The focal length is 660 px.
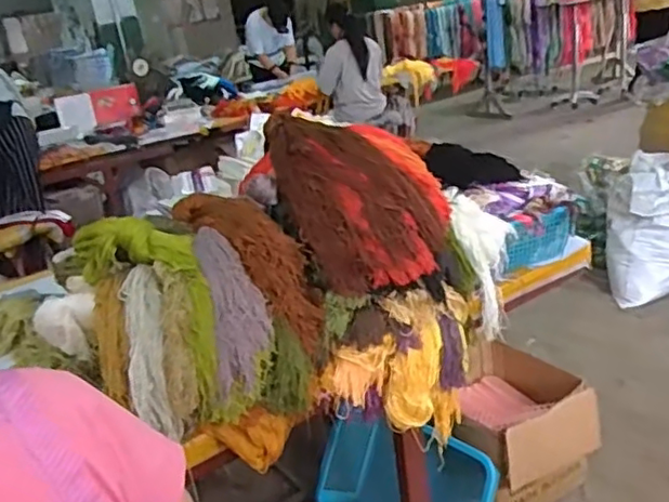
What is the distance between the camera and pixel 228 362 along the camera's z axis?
0.854 meters

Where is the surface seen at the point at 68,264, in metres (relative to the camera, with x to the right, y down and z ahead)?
(-0.416, 0.021, 1.026)

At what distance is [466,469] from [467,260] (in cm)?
52.3

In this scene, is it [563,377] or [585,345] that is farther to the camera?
[585,345]

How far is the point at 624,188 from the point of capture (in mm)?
2447

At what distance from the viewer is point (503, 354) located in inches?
69.61

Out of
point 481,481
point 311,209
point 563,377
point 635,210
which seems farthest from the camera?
point 635,210

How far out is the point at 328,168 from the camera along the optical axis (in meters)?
1.036

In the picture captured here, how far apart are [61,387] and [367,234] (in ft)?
1.815

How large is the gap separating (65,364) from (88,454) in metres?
0.618

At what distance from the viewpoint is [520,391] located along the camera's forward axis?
1.710 metres

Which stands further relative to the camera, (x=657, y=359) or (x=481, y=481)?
(x=657, y=359)

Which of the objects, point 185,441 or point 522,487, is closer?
point 185,441

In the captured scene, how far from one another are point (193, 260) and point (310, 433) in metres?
0.946

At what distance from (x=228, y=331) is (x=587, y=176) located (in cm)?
218.3

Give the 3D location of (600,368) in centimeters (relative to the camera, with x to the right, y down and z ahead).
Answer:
(83.5, 36.9, 205.9)

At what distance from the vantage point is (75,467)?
0.506m

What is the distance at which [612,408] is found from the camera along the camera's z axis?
1.917 metres

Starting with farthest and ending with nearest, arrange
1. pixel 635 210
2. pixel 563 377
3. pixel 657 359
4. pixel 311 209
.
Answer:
pixel 635 210 → pixel 657 359 → pixel 563 377 → pixel 311 209

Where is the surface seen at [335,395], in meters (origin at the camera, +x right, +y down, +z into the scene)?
(0.001, 0.221, 1.000)

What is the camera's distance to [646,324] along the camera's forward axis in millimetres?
2287

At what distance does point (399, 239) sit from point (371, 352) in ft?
0.586

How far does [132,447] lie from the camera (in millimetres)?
588
